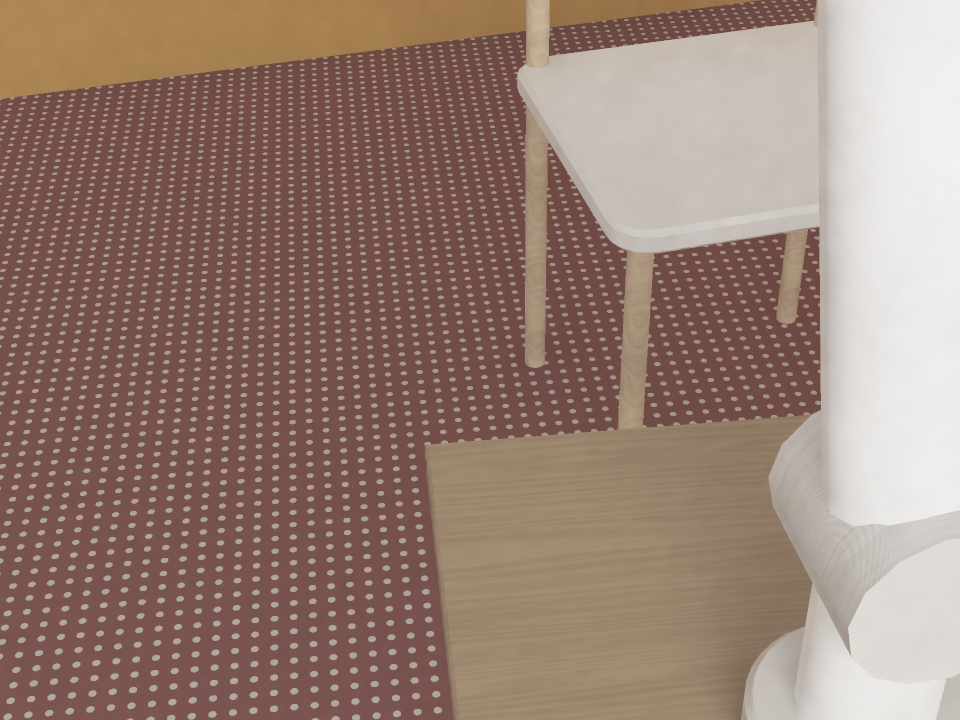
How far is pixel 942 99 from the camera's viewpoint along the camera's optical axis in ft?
1.784

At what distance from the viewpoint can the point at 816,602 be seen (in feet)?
2.487

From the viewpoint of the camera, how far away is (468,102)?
2746 millimetres

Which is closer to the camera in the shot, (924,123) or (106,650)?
(924,123)

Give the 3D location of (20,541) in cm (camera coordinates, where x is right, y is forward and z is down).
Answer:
(-56.4, 186.2, 22.3)

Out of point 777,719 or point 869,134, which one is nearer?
point 869,134

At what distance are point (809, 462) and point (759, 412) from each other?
1.319 metres

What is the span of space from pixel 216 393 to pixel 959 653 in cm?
149.6

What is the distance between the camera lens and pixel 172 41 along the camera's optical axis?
2804mm

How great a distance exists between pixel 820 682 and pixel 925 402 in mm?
203

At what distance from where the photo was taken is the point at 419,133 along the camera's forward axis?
2.658 meters

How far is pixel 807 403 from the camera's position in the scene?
6.727 feet

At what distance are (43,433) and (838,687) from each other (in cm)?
147.6

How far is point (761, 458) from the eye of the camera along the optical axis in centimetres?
102.3

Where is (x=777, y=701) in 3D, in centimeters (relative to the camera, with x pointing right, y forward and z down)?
(16.0, 81.4, 18.3)

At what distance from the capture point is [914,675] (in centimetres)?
71.8

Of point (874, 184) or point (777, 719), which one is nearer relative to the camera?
point (874, 184)

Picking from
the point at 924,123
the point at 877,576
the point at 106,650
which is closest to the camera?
the point at 924,123

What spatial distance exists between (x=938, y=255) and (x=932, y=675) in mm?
236

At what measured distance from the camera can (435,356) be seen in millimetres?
2146

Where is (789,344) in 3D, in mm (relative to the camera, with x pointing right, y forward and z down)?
(440, 2156, -22)

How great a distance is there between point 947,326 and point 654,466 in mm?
423

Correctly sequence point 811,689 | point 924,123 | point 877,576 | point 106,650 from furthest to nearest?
point 106,650
point 811,689
point 877,576
point 924,123
